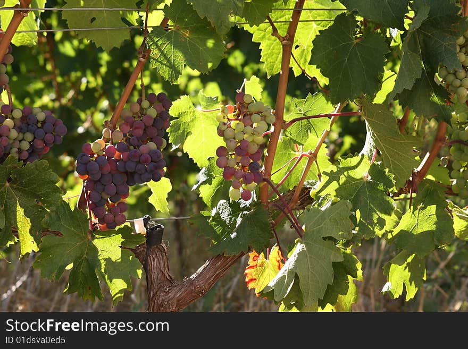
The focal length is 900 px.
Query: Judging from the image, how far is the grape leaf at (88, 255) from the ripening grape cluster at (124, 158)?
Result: 14.3 centimetres.
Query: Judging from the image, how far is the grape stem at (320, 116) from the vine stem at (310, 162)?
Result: 9.0 centimetres.
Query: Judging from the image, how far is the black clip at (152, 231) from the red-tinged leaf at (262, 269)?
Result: 18.6 centimetres.
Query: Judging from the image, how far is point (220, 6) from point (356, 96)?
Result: 23.7 centimetres.
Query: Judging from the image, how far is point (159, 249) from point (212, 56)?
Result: 31.4 centimetres.
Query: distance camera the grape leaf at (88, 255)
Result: 123.6 centimetres.
